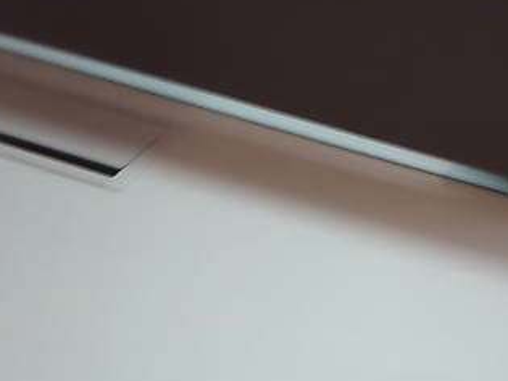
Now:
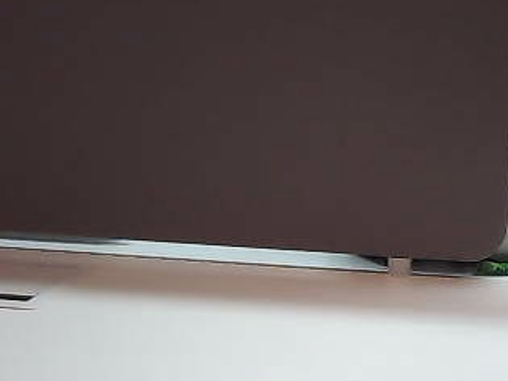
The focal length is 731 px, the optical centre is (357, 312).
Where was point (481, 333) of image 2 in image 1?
out of view
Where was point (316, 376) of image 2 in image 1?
[435, 367]
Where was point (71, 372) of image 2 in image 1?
[162, 307]
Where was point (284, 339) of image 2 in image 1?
[399, 295]
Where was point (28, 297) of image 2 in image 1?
[113, 171]
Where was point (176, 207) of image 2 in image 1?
[289, 75]
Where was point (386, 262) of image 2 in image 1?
out of view
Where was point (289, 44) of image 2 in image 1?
out of view
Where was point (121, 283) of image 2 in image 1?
[216, 162]
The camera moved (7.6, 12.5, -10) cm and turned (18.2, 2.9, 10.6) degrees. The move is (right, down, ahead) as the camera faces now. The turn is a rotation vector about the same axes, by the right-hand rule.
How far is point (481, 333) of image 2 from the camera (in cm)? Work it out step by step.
Match in image 1: out of view, so can't triangulate
Estimated depth ≈ 61.7 cm
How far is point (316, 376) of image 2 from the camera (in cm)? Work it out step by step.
Match in image 1: (435, 367)
Lens distortion: small
Without the rotation = (435, 367) rotated by (-18.2, -2.9, -10.6) degrees = (434, 599)
Shift in y = 599 - 376 = 223 px
Pixels from centre = 599 - 312 = 287 px
Depth = (focal length * move down - pixels from centre * move ahead) / shift = (731 * 12.5 - 287 * (-10)) / 223 = (9137.5 - (-2870)) / 223 = 12007.5 / 223 = 53.8 cm
